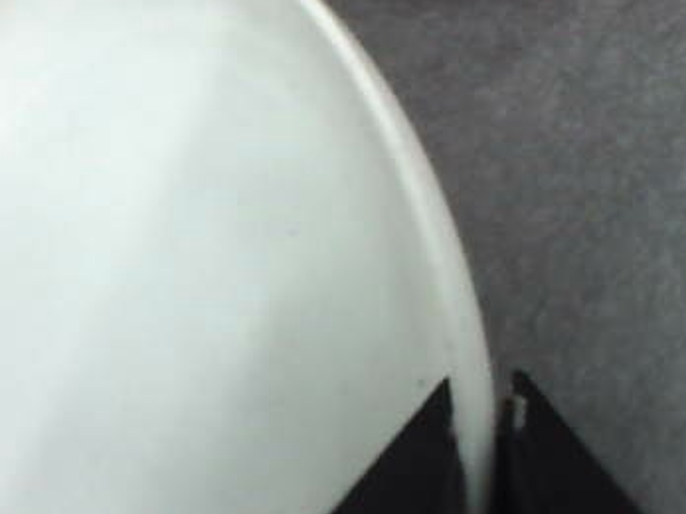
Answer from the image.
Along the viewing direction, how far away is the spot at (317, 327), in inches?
6.0 inches
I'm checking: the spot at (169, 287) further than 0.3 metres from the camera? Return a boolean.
False
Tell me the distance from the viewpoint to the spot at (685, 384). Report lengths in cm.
16.2 centimetres
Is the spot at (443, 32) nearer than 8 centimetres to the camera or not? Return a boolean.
False
